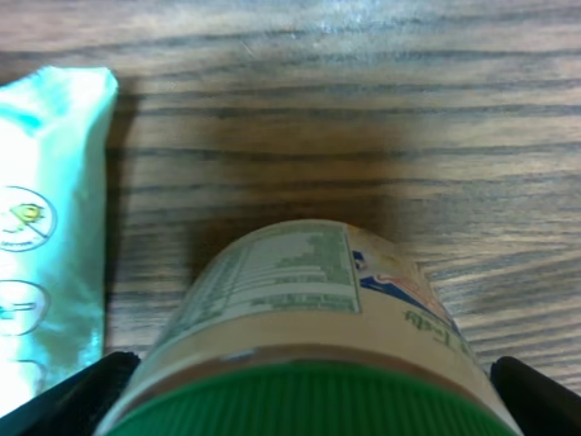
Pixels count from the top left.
Q1. distance from fingertips to the green lid?
A1. The fingertips are 0.05 m from the green lid.

